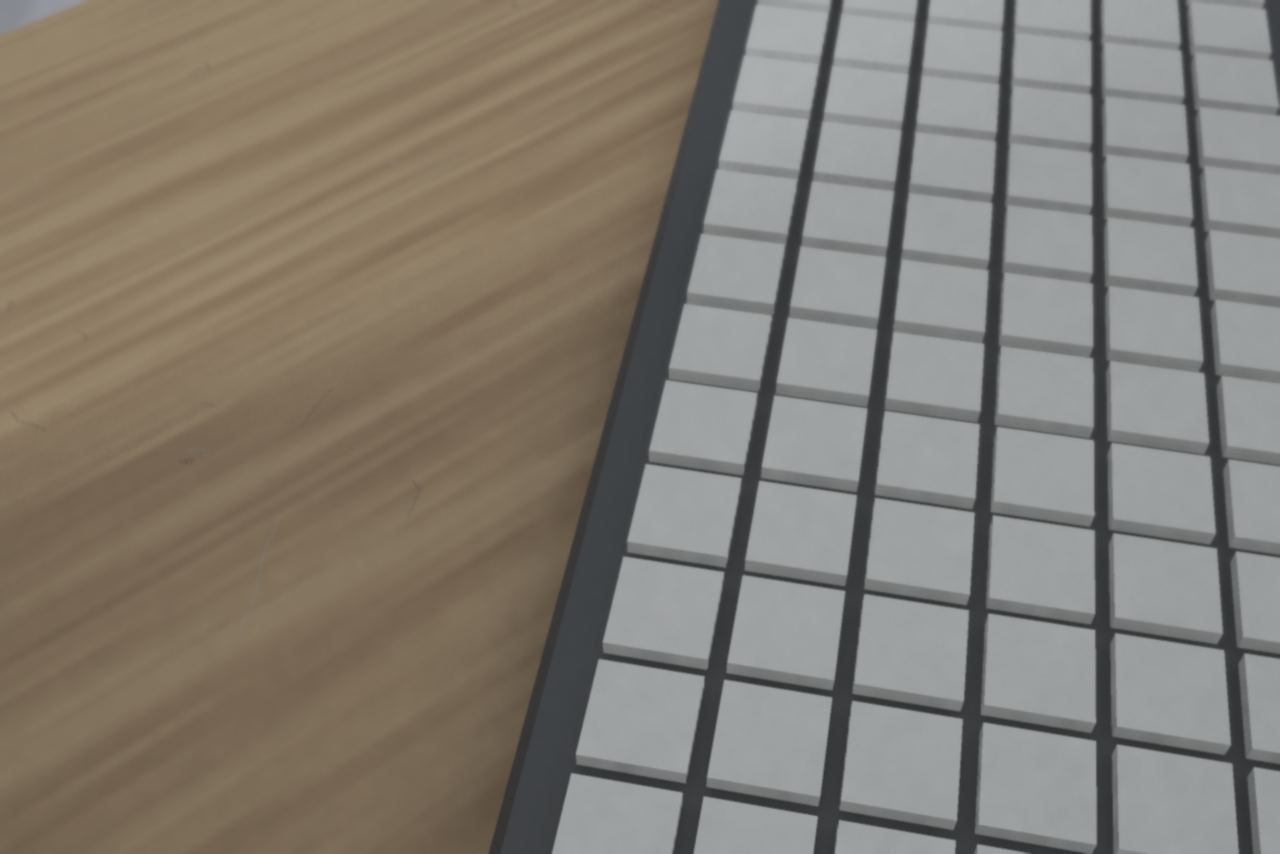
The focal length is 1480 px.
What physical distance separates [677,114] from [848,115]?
0.04 meters

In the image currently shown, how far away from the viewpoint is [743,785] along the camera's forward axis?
209 millimetres

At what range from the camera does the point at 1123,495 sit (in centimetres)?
24.2

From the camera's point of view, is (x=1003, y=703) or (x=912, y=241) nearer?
(x=1003, y=703)

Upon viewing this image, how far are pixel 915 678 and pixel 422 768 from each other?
77 millimetres

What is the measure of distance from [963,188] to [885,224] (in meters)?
0.02

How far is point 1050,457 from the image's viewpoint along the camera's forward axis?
24.7cm

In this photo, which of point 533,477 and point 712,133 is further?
point 712,133

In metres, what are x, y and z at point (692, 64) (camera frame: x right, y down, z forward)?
(0.012, -0.084, 0.344)

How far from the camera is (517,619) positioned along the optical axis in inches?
9.70

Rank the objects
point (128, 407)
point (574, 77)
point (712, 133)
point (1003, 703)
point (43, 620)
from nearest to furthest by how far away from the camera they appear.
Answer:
point (1003, 703)
point (43, 620)
point (128, 407)
point (712, 133)
point (574, 77)

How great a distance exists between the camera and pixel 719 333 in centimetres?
26.5

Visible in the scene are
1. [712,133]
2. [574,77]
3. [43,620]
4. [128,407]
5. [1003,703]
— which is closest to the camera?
[1003,703]

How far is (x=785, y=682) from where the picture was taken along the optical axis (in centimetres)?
22.3

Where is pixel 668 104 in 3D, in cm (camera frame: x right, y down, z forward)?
(0.6, -7.3, 33.4)

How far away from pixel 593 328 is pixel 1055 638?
0.11 meters

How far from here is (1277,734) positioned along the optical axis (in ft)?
0.70

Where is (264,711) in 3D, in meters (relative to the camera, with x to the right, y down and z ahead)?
(-0.060, 0.045, 0.236)

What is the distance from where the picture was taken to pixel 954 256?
0.28m

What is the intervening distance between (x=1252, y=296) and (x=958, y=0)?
0.10 m

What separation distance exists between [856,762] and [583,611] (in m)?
0.05

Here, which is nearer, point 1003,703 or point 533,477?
point 1003,703

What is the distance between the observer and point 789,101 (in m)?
0.31
